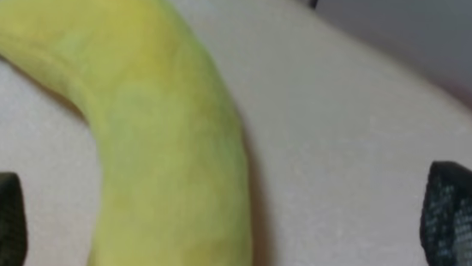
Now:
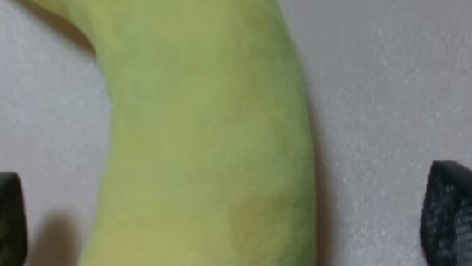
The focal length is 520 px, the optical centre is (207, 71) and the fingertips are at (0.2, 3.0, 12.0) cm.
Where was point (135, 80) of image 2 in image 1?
[120, 155]
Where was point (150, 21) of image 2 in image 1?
[131, 113]
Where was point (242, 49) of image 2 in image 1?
[195, 132]
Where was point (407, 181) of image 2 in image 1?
[334, 225]
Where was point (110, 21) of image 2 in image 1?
[102, 110]
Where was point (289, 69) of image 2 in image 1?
[231, 143]
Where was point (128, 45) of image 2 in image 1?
[114, 127]
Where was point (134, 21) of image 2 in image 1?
[120, 111]
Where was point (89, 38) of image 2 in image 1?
[85, 116]
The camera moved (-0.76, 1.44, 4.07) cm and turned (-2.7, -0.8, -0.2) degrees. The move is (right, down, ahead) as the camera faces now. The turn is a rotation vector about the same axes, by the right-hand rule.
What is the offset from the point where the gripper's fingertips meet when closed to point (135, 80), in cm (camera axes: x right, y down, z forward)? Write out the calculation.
Same point in image 1: (120, 155)
Lens distortion: small
Without the rotation = (120, 155) rotated by (2.7, 0.8, 0.2) degrees = (128, 130)
Disparity in y = 130 - 80 = 50 px
Pixels from centre = 130 - 71 = 59 px
Depth = (focal length * move down - pixels from centre * move ahead) / disparity = (520 * 1.44 - 59 * 4.07) / 50 = (748.8 - 240.13) / 50 = 508.67 / 50 = 10.2 cm
Right of the camera = (x - centre x) * depth / focal length = (135 - 207) * 10.2 / 520 = -1.4 cm
Down from the camera = (y - centre y) * depth / focal length = (80 - 71) * 10.2 / 520 = 0.2 cm
From the fingertips = (right, down, depth) - fingertips = (-1.4, 0.2, 10.2) - (0.2, 3.0, 12.0) = (-1.6, -2.8, -1.8) cm
Between the fingers? no
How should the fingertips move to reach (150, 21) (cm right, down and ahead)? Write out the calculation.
Same point in image 1: (131, 113)
Lens distortion: small
Without the rotation = (131, 113) rotated by (2.7, 0.8, 0.2) degrees = (138, 88)
Disparity in y = 88 - 21 = 67 px
Pixels from centre = 88 - 71 = 17 px
Depth = (focal length * move down - pixels from centre * move ahead) / disparity = (520 * 1.44 - 17 * 4.07) / 67 = (748.8 - 69.19) / 67 = 679.61 / 67 = 10.1 cm
Right of the camera = (x - centre x) * depth / focal length = (150 - 207) * 10.1 / 520 = -1.1 cm
Down from the camera = (y - centre y) * depth / focal length = (21 - 71) * 10.1 / 520 = -1.0 cm
From the fingertips = (right, down, depth) - fingertips = (-1.1, -1.0, 10.1) - (0.2, 3.0, 12.0) = (-1.3, -4.0, -1.9) cm
Between the fingers? no
